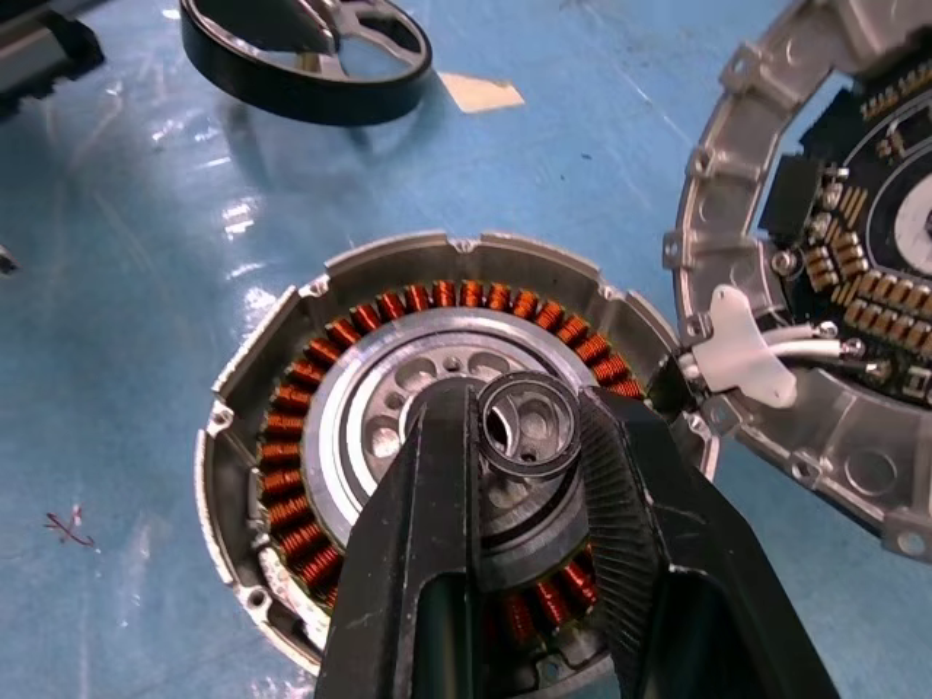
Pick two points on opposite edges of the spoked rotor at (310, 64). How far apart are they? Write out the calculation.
Real size: about 7.8 cm
Edge pixels: (192, 64), (430, 64)
Size in pixels = 430 - 192 = 238 px
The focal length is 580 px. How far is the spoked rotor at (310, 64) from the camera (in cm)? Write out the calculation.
Depth = focal length * real size / size in pixels = 580 * 7.8 / 238 = 19.0 cm
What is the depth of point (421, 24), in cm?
24.7
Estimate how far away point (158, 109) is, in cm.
21.0
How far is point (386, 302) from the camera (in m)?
0.13
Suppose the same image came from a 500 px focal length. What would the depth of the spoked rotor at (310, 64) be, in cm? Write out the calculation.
Depth = focal length * real size / size in pixels = 500 * 7.8 / 238 = 16.4 cm
